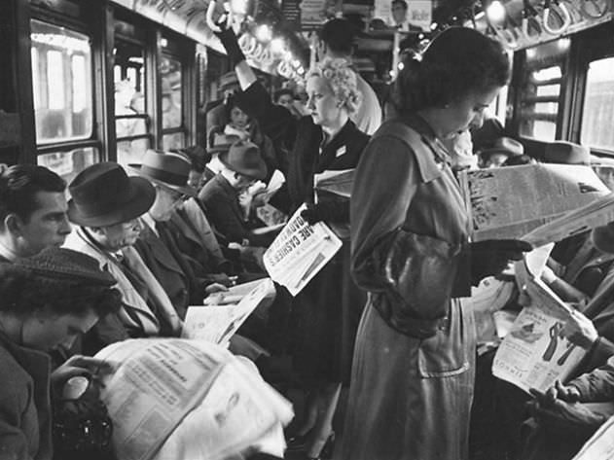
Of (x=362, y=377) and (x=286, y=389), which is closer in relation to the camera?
(x=362, y=377)

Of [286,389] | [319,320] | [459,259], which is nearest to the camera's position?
[459,259]

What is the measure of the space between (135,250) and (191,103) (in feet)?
14.6

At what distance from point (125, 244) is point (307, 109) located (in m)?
1.02

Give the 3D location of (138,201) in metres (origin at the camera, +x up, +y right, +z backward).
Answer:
(0.11, -0.63, -2.44)

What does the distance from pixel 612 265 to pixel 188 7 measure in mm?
4758

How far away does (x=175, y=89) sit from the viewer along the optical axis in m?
6.74

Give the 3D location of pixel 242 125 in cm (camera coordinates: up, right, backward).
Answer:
(101, -62, -636)

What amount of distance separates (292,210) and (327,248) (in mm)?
1435

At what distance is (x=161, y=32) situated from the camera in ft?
18.8

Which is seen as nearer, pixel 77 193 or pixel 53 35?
pixel 77 193

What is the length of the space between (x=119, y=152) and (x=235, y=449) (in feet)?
12.7

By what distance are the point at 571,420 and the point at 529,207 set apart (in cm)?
65

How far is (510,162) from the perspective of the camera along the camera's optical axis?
13.9 ft

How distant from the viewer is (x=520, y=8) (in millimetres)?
6351

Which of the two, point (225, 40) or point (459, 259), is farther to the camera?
point (225, 40)

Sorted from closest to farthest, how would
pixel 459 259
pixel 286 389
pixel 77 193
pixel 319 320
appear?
pixel 459 259, pixel 77 193, pixel 319 320, pixel 286 389

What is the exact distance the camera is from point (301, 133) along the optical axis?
2943 millimetres

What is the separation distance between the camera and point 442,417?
5.44 feet

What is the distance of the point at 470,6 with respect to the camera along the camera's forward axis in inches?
285

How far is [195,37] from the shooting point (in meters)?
6.99

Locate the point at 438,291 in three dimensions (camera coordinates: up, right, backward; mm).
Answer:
(-145, 310, -1558)

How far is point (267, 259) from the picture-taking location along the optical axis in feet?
8.06
